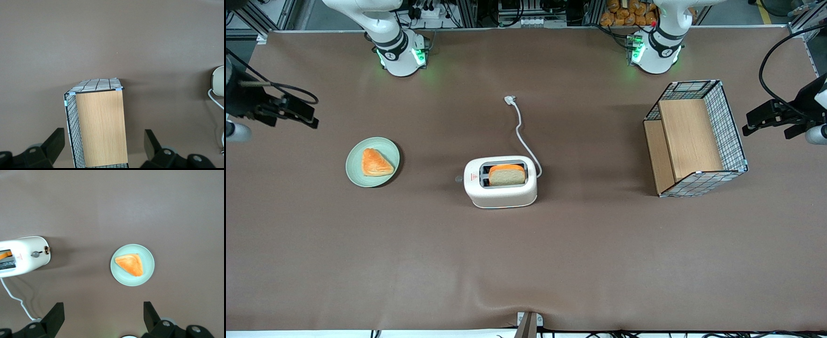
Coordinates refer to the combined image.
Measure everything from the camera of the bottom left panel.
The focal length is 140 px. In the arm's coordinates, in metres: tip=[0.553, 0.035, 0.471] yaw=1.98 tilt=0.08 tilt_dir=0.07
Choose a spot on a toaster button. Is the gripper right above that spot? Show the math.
Toaster button: pixel (35, 254)
Going straight down, the gripper lands at: (114, 245)
Offset right in the image ≈ -0.279 m
Offset up in the image ≈ -0.007 m
Image right, in the arm's axes = (cos(yaw), sin(yaw)) = (cos(1.98), sin(1.98)) = (-0.398, 0.917)
Image up, in the arm's axes = (-sin(yaw), cos(yaw)) = (-0.917, -0.398)
Move = offset right * image right + offset up * image up = -0.279 * (-0.398, 0.917) + (-0.007) * (-0.917, -0.398) = (0.117, -0.253) m
Goal = tip + move = (0.553, 0.035) + (0.117, -0.253) = (0.670, -0.218) m
Length of the move = sqrt(0.117^2 + (-0.253)^2) = 0.279 m
Lined up (within 0.02 m)? 0.279 >= 0.02, so no
